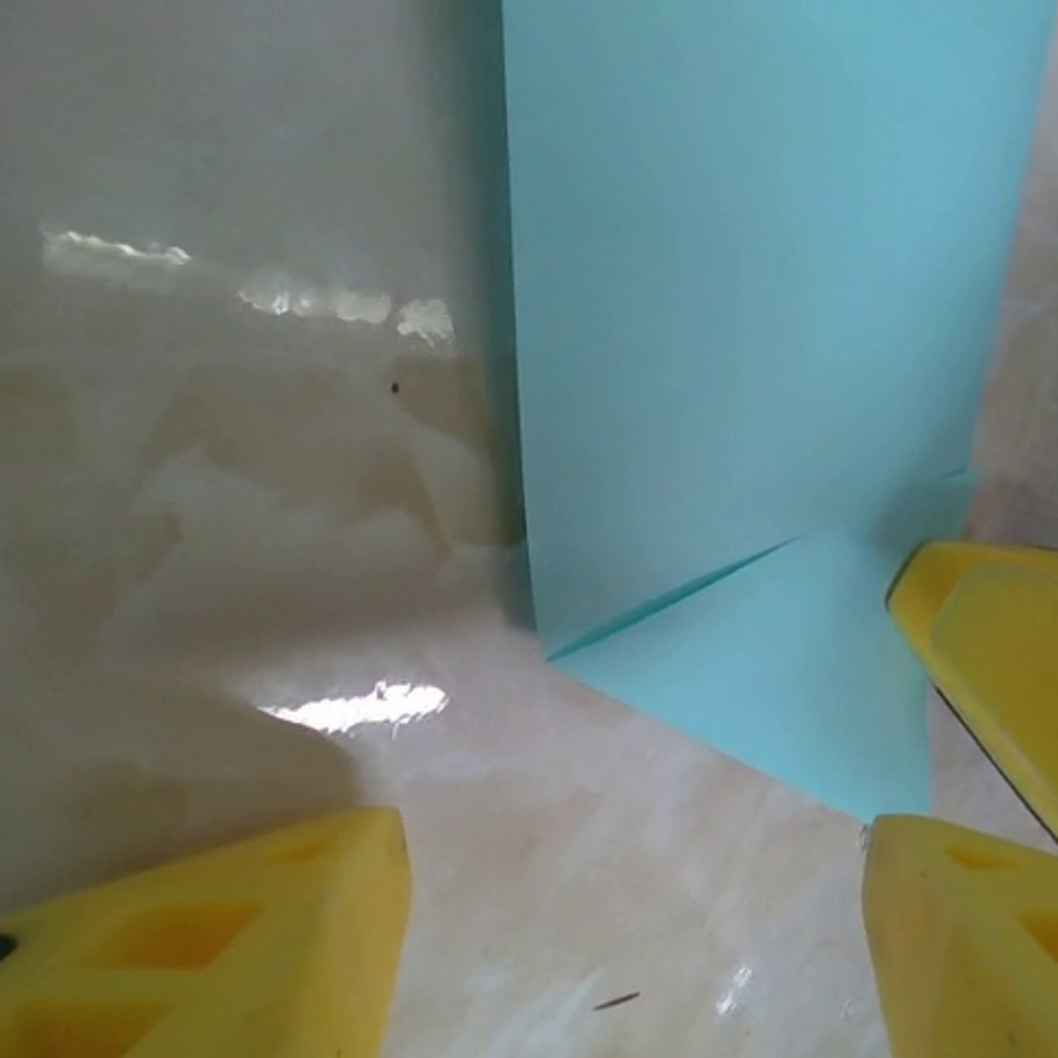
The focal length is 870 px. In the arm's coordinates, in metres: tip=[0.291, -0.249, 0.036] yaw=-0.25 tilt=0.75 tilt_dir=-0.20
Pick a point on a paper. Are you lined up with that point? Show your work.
Paper: pixel (765, 188)
Going straight down, the gripper lands at: (516, 755)
Offset right in the image: about 0.040 m
Offset up in the image: about 0.065 m
Image right, in the arm's axes = (cos(yaw), sin(yaw)) = (cos(-0.25), sin(-0.25)) = (0.969, -0.247)
Image up, in the arm's axes = (-sin(yaw), cos(yaw)) = (0.247, 0.969)
Move = offset right * image right + offset up * image up = 0.040 * (0.969, -0.247) + 0.065 * (0.247, 0.969) = (0.055, 0.053) m
New position = tip + move = (0.291, -0.249) + (0.055, 0.053) = (0.346, -0.196) m
Distance to move = sqrt(0.055^2 + 0.053^2) = 0.076 m
Lined up (within 0.02 m)? 0.076 >= 0.02, so no
